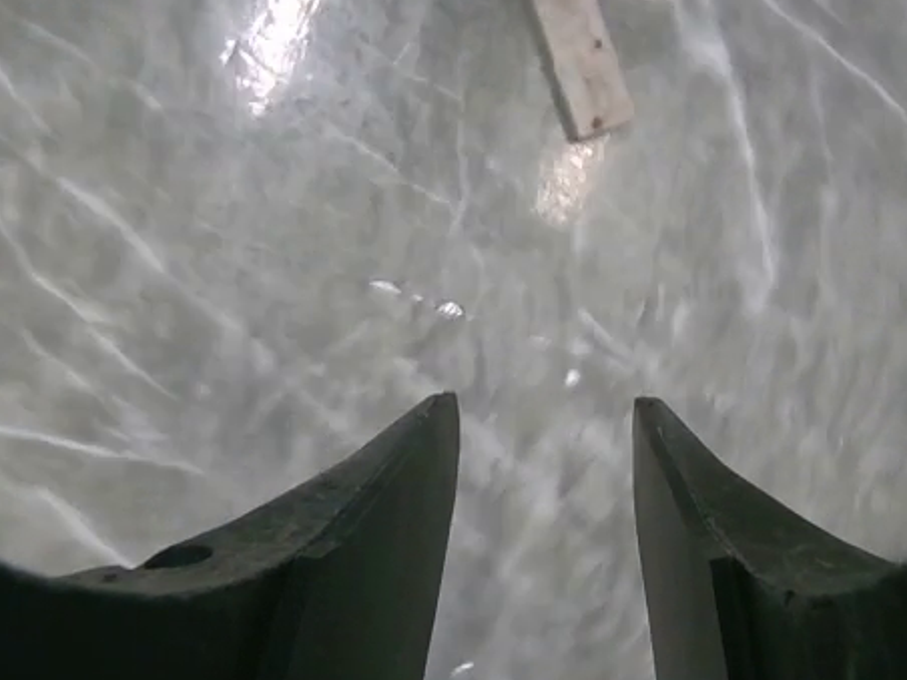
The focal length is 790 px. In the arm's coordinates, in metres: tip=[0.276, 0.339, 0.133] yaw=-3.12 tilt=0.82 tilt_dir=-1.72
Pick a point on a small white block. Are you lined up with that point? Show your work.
Small white block: pixel (590, 91)
Where the gripper would land, going straight down: (492, 344)
Gap right in the image: about 0.031 m
Gap up in the image: about 0.082 m
Image right, in the arm's axes = (cos(yaw), sin(yaw)) = (cos(-3.12), sin(-3.12)) = (-1.000, -0.022)
Image up, in the arm's axes = (-sin(yaw), cos(yaw)) = (0.022, -1.000)
Move = gap right * image right + gap up * image up = 0.031 * (-1.000, -0.022) + 0.082 * (0.022, -1.000) = (-0.029, -0.083) m
Target = tip + move = (0.276, 0.339) + (-0.029, -0.083) = (0.247, 0.256) m
Length of the move = sqrt((-0.029)^2 + (-0.083)^2) = 0.088 m
Lined up (within 0.02 m)? 0.088 >= 0.02, so no
